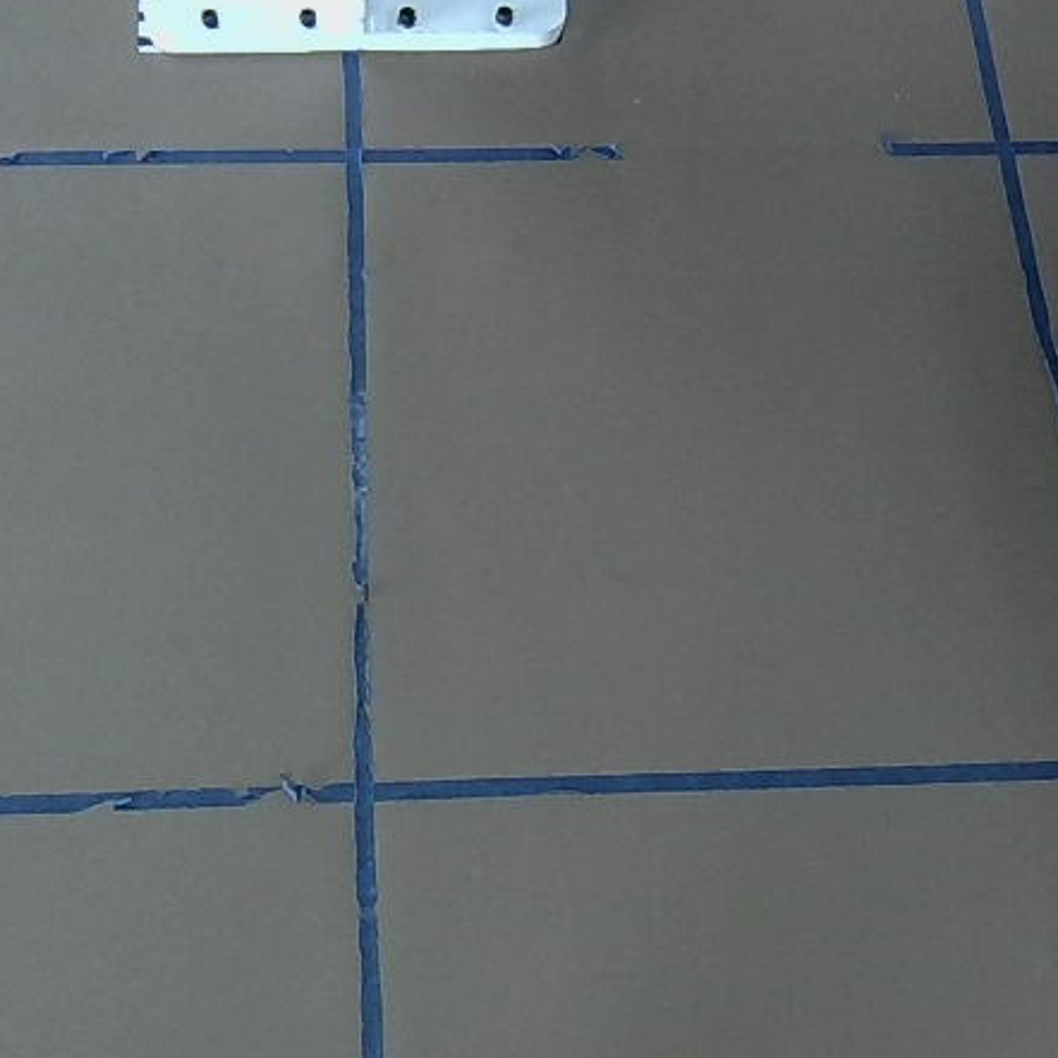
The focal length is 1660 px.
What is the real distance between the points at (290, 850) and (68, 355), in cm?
31.6
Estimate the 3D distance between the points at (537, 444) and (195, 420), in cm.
19.0
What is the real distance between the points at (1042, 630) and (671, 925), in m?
0.262
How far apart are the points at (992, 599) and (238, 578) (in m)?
0.403
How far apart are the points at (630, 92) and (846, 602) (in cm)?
35.6
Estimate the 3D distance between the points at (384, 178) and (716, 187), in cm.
20.1
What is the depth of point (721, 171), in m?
1.010
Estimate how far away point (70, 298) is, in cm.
95.1
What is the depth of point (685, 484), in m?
0.916
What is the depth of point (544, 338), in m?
0.948
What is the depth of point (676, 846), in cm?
83.0
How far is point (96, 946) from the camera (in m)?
0.798
